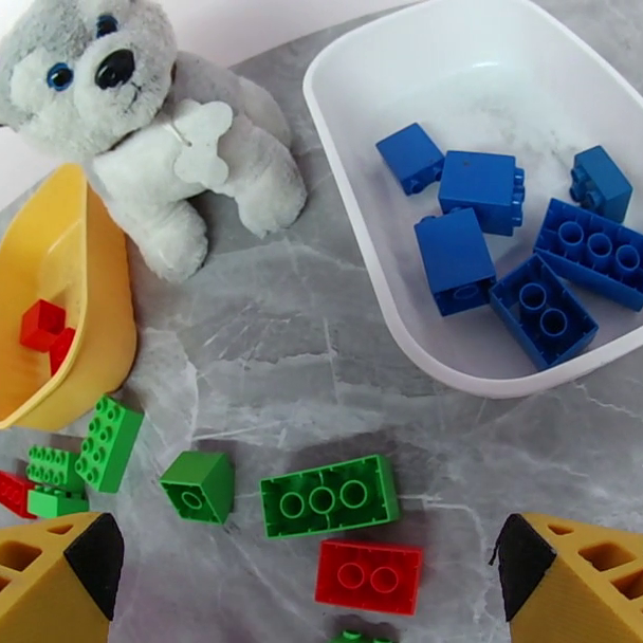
In top-left-origin pixel coordinates, would checking whether the y of the loose red brick seen at (368, 576) is below the y of the toy dog seen at (178, 159) numerically return true? -> no
Which of the toy dog seen at (178, 159) or the loose red brick seen at (368, 576) would come nearer the other if slid leftward in the camera's view? -> the loose red brick
